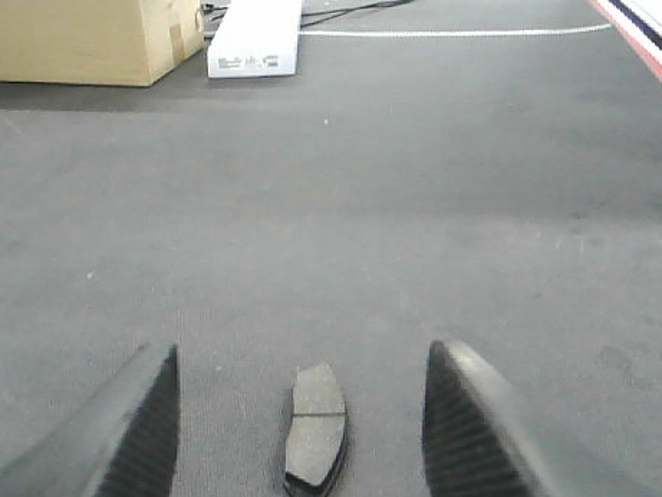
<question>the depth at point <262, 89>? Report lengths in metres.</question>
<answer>1.067</answer>
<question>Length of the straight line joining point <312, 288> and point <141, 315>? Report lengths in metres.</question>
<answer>0.140</answer>
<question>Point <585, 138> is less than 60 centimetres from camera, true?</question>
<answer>No</answer>
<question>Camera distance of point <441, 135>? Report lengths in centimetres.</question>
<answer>88.4</answer>
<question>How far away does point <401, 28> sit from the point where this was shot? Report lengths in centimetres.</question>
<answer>137.4</answer>
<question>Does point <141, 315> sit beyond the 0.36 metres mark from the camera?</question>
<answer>Yes</answer>
